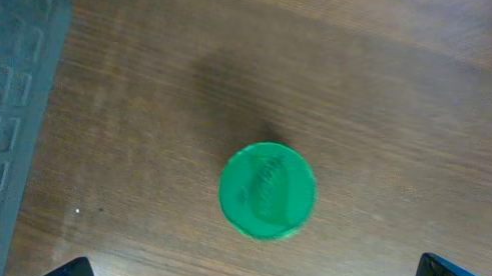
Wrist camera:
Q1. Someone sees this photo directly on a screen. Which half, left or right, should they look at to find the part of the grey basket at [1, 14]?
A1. Left.

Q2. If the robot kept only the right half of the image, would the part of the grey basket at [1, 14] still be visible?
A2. No.

